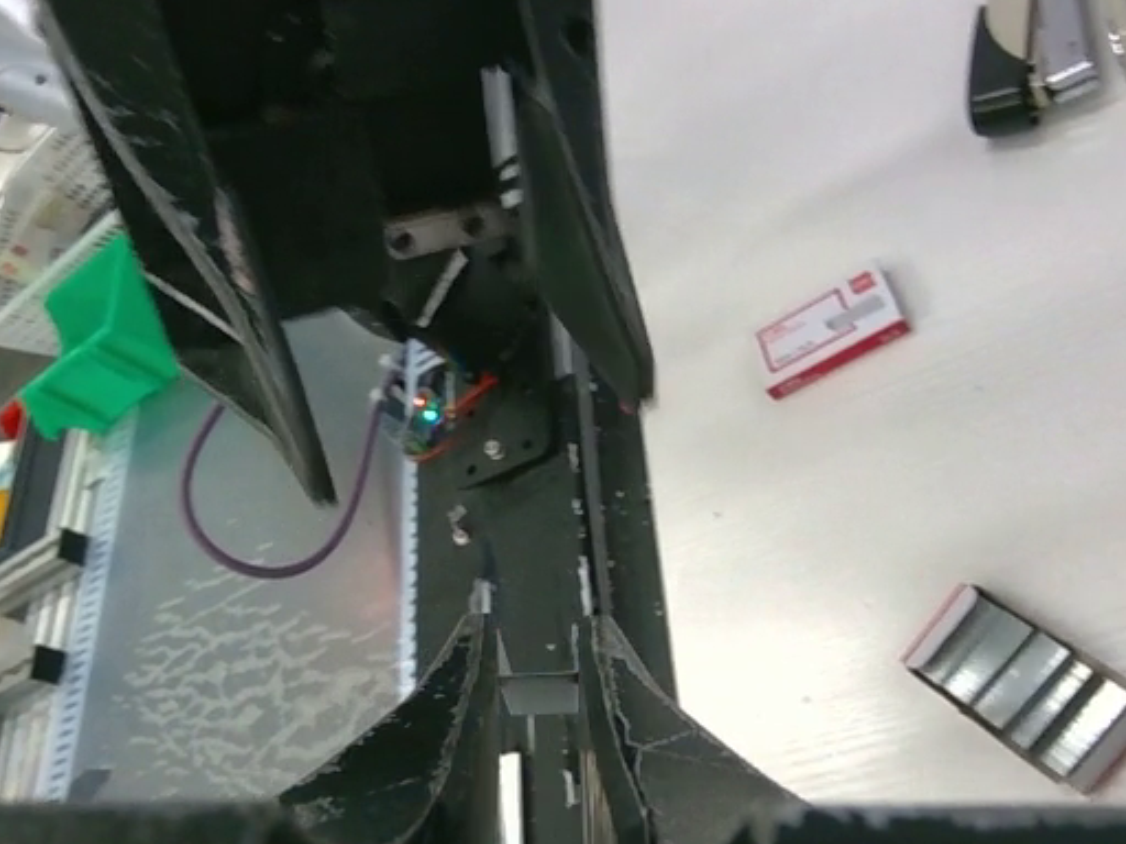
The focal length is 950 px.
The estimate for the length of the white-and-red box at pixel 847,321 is 64 millimeters.
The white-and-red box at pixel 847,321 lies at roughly 429 millimeters from the camera.
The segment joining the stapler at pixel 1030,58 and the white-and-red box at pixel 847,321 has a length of 134 millimeters.
